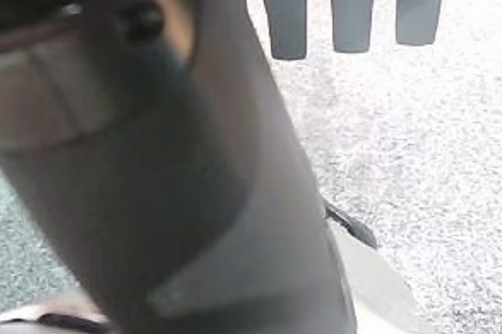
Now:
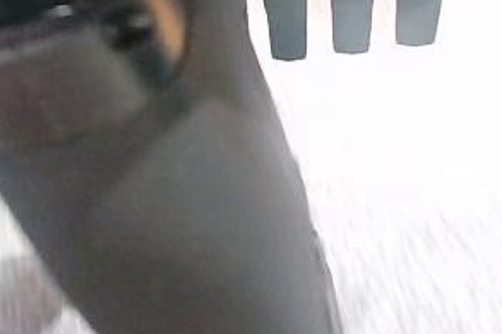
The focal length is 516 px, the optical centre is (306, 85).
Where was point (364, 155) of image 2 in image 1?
hidden
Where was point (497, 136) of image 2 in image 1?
out of view
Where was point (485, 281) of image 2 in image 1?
out of view
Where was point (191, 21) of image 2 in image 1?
on the gripper
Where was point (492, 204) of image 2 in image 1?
out of view
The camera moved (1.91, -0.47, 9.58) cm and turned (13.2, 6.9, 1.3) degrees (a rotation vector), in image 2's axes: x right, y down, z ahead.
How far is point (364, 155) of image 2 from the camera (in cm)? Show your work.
Match in image 1: hidden, so can't triangulate
Estimated depth ~ 51.4 cm
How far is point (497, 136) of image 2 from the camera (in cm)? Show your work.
Match in image 1: out of view, so can't triangulate
Estimated depth ~ 53.5 cm
